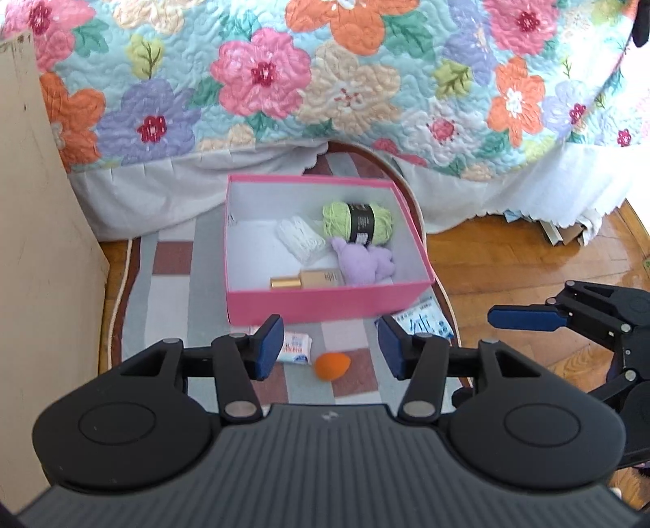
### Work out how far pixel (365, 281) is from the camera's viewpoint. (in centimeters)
The camera is 48.0 cm from pixel (365, 281).

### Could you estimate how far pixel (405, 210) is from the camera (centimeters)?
About 48.6 cm from the camera.

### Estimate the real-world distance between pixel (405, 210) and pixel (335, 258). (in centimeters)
It's about 14.2 cm.

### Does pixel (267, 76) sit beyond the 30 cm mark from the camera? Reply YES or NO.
YES.

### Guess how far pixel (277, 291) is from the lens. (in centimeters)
That's 34.3 cm.

